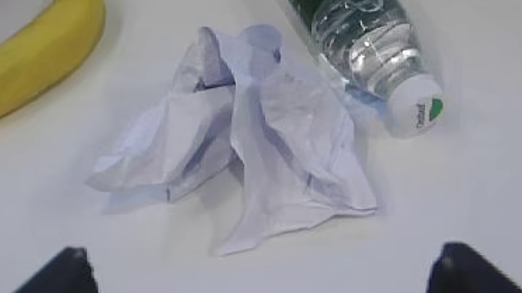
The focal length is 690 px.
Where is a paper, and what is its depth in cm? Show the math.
Pixel: (244, 101)
Opposite edges: (167, 95), (325, 219)
Size in pixels = sqrt((325 - 167)**2 + (219 - 95)**2) = 201 px
Actual size ~ 11.3 cm
Depth = focal length * actual size / size in pixels = 690 * 11.3 / 201 = 38.8 cm
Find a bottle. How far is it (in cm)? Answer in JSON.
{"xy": [357, 24], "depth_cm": 42.8}
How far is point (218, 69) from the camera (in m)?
0.383
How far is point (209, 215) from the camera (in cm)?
40.0
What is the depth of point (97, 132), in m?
0.446
